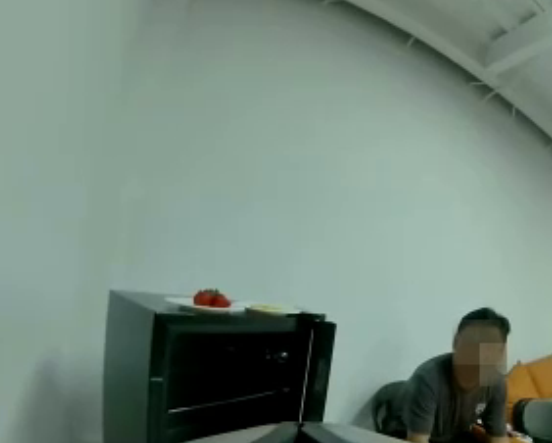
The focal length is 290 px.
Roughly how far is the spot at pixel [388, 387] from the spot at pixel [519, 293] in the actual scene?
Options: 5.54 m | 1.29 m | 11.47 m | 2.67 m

1.29 m

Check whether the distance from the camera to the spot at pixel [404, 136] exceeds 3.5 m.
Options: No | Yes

No

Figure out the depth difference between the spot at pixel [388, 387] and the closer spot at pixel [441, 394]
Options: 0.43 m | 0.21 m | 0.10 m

0.43 m

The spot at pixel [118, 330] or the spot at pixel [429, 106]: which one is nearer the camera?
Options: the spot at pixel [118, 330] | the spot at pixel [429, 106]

the spot at pixel [118, 330]

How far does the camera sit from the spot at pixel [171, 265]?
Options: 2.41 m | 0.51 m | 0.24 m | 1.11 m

1.11 m

